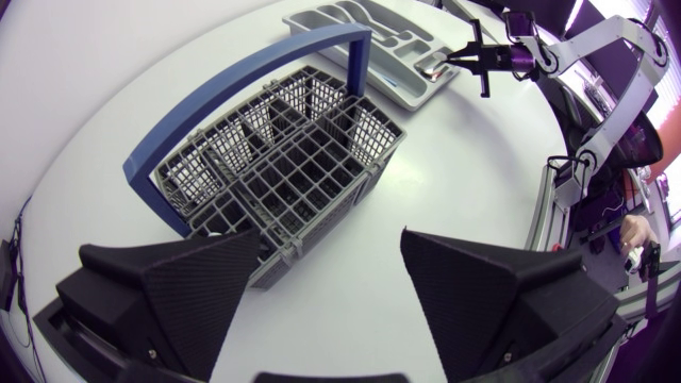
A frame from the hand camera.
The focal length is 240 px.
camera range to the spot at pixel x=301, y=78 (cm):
27.4
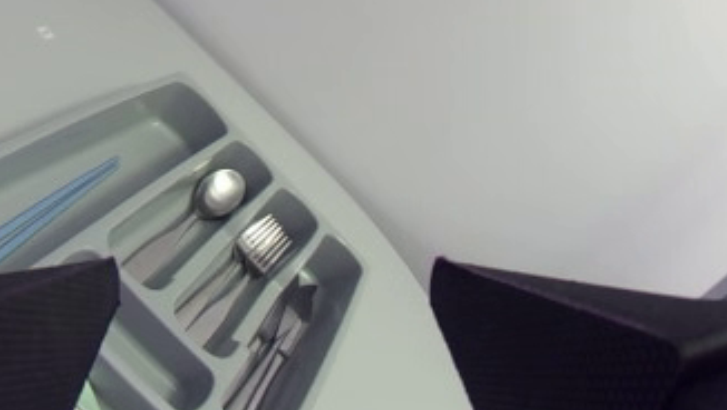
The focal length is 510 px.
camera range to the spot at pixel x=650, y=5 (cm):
58.9
